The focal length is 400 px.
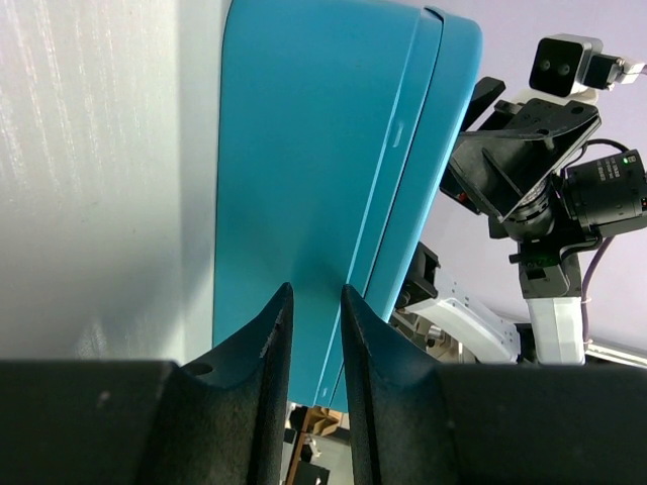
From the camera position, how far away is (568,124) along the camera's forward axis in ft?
0.874

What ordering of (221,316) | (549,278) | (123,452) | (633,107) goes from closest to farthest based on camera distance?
(123,452) < (221,316) < (549,278) < (633,107)

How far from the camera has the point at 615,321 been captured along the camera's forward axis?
79.9 centimetres

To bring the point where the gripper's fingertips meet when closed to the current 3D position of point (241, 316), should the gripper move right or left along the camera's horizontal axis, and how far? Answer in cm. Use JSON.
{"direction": "left", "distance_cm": 3.2}

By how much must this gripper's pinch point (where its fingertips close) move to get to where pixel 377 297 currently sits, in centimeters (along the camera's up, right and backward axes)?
(-0.2, 2.4, -0.2)

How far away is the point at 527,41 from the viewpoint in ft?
2.035

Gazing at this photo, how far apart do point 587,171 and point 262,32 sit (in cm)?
33.2

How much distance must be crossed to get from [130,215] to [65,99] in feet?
0.104

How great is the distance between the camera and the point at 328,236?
0.141 meters

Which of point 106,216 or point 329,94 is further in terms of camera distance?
point 329,94

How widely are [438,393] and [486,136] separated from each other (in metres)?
0.258

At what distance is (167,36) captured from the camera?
0.086 m

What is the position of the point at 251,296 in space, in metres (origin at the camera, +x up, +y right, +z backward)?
(-0.021, -0.030, -0.163)

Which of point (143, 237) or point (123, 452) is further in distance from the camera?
point (143, 237)

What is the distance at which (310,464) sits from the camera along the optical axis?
10.699 feet

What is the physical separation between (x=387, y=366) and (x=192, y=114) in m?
0.081

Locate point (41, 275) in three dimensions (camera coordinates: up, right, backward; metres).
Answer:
(-0.005, -0.049, -0.068)

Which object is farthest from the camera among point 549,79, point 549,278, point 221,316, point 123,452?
point 549,278

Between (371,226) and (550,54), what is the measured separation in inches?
11.30

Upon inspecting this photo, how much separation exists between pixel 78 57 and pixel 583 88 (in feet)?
1.196

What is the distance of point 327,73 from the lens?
0.113m

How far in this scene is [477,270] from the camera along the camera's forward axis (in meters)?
0.863

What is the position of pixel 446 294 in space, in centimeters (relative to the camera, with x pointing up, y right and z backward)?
(-6.4, 15.7, -51.0)

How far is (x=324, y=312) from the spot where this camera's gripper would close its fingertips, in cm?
1.4

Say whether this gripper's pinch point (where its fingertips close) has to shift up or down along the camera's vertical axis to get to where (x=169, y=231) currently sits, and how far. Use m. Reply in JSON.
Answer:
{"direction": "up", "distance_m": 0.022}

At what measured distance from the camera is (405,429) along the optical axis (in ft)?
0.152

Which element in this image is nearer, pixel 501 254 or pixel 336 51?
pixel 336 51
